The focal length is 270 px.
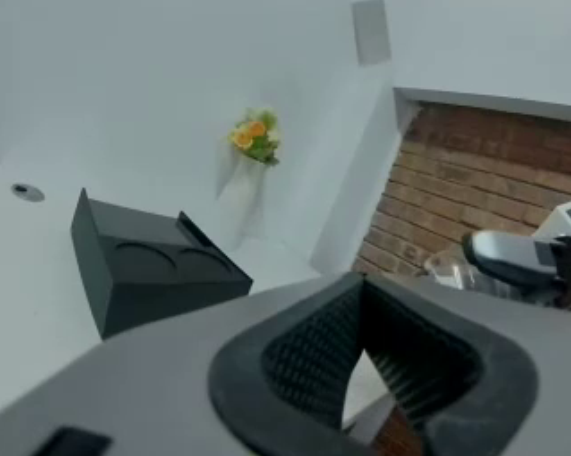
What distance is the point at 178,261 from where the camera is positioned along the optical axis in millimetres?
383

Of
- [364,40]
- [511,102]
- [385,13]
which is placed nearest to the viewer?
[511,102]

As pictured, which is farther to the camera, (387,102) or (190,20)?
(387,102)

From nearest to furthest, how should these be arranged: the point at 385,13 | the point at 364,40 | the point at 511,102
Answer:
the point at 511,102
the point at 385,13
the point at 364,40

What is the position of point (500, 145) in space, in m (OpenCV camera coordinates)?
(0.629, -0.215, 0.607)

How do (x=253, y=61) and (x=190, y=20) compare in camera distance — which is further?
(x=253, y=61)

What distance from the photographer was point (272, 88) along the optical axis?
27.91 inches

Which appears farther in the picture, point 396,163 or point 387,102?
point 396,163

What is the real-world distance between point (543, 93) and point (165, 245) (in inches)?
33.85

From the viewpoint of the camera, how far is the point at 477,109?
663 millimetres

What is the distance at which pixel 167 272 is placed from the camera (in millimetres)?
344

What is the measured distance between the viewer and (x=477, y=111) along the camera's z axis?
26.09 inches

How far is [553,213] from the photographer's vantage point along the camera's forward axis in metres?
0.164

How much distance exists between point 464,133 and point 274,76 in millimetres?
629

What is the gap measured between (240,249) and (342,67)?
669 mm

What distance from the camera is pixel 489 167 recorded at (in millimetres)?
632

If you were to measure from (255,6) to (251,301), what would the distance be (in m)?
0.761

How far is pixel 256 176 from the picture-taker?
0.666 meters

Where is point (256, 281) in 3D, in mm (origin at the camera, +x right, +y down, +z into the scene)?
(-63, 118, 629)

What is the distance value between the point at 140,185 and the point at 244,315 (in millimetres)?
666

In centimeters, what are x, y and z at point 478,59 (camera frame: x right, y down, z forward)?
(54.2, -46.6, 53.4)

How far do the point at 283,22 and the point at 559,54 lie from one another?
787 millimetres

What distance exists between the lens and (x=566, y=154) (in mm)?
460
